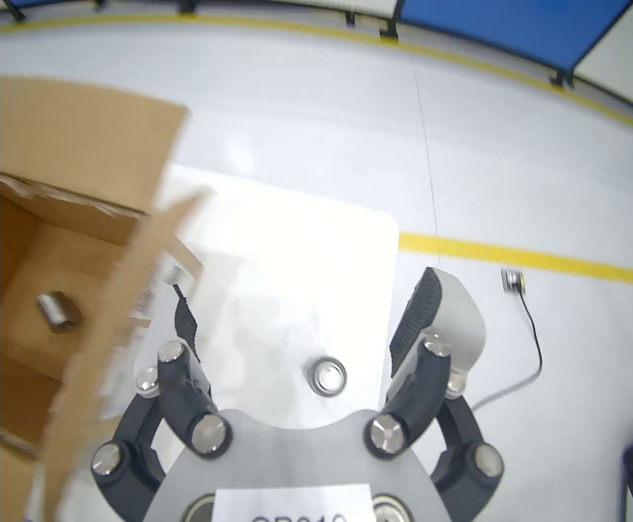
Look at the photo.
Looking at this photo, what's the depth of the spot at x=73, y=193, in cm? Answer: Maybe 24.1 centimetres.
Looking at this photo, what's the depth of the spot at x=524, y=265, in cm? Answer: Maybe 112.1 centimetres.
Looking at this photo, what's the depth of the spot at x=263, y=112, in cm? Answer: Maybe 132.1 centimetres.
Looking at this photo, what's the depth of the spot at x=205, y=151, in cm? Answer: Maybe 120.3 centimetres.
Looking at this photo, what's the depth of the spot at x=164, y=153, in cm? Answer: Maybe 24.2 centimetres.
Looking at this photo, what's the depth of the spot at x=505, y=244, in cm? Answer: Maybe 115.4 centimetres.
